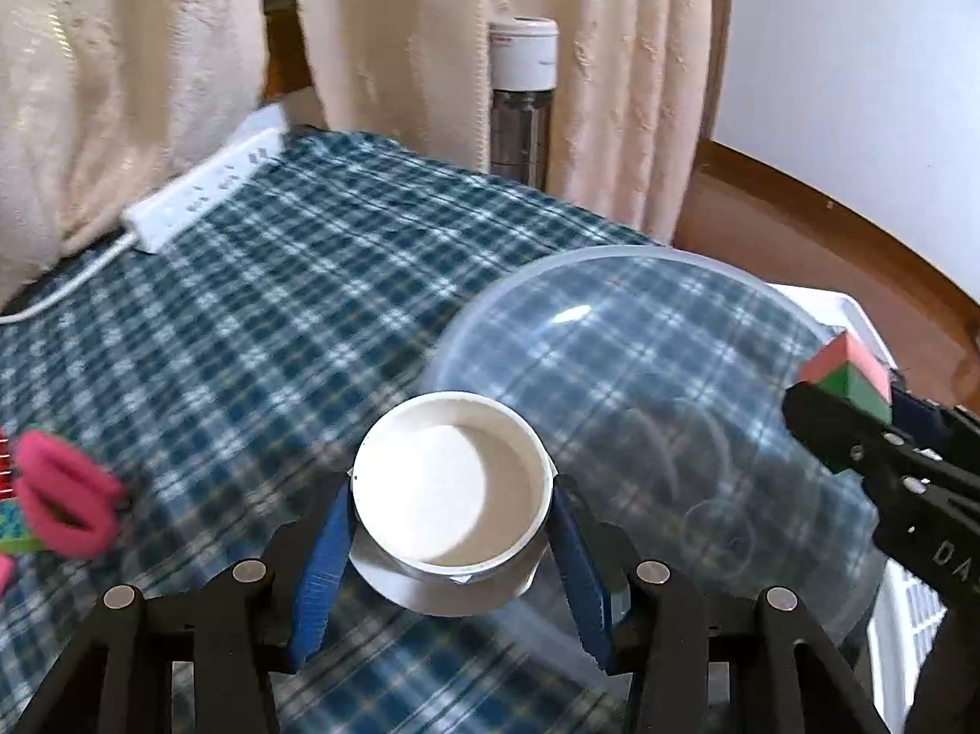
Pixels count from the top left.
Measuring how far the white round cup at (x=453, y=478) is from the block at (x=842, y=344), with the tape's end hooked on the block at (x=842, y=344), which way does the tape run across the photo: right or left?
left
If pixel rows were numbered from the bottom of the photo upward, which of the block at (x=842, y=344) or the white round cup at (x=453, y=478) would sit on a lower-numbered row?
the white round cup
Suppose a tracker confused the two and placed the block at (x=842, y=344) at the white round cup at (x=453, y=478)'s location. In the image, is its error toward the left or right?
left
